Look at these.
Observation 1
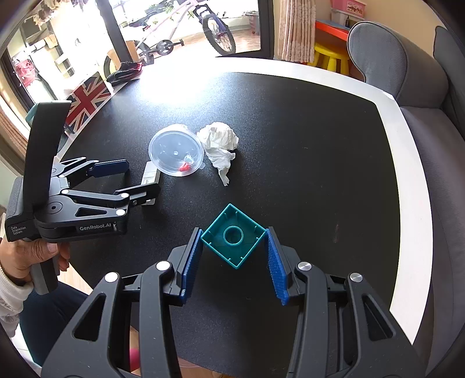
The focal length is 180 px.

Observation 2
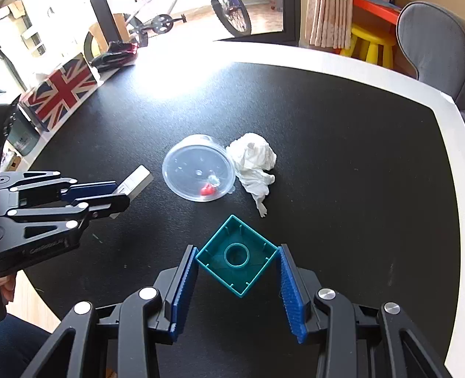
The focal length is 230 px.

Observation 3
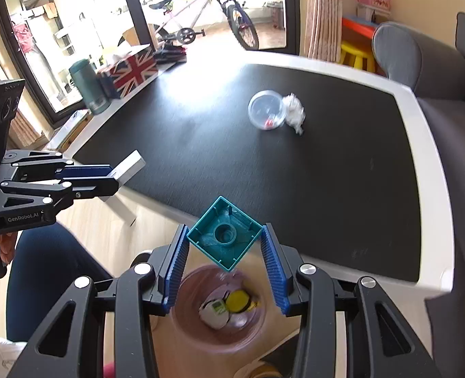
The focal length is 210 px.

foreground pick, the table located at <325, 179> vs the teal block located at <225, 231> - The teal block.
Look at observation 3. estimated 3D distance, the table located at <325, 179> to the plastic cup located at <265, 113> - 0.137 m.
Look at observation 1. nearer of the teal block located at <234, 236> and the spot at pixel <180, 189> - The teal block located at <234, 236>.
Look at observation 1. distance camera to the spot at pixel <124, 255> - 0.163 m.
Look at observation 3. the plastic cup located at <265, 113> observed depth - 0.309 m.
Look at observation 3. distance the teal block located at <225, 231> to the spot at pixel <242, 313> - 0.547 m.
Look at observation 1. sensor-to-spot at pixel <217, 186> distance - 0.190 m.
